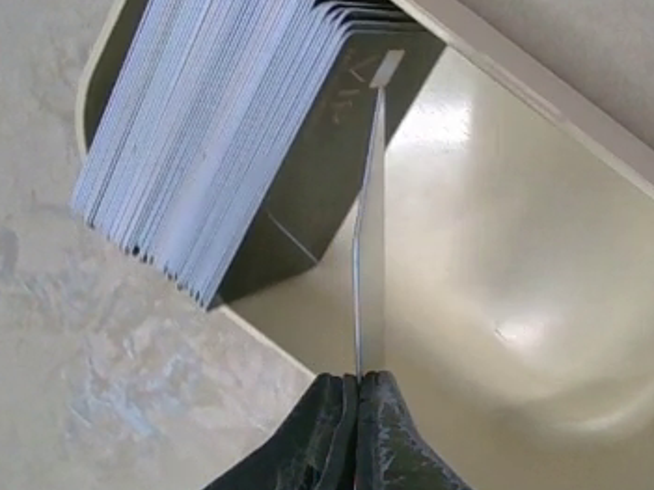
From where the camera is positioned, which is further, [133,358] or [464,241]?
[133,358]

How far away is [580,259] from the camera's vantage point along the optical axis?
8.99 inches

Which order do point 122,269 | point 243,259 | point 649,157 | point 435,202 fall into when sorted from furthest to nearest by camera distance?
point 122,269 → point 435,202 → point 243,259 → point 649,157

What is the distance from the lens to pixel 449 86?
0.741ft

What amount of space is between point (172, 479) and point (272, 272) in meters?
0.133

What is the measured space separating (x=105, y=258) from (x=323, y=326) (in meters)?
0.096

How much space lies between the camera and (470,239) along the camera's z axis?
239 millimetres

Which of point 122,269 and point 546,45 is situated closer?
point 546,45

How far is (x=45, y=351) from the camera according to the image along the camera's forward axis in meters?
0.323

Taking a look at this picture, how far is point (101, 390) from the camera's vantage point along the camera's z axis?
1.051ft

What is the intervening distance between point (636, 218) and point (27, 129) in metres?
0.205

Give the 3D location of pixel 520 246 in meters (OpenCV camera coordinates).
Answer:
(0.058, 0.001, 0.234)

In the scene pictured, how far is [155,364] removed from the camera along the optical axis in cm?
30.5

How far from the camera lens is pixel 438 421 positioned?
0.810 feet

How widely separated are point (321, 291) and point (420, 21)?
10.1 cm

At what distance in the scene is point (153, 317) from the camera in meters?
0.297

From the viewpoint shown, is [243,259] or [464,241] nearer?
[243,259]

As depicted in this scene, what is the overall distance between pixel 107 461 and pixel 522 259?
196 millimetres

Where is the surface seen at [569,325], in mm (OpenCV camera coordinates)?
(74, 24, 237)

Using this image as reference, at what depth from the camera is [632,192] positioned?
0.708 ft

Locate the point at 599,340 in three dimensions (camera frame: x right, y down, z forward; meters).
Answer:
(0.082, 0.029, 0.234)

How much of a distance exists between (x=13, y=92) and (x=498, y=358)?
186mm

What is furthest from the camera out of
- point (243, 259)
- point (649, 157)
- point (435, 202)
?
point (435, 202)
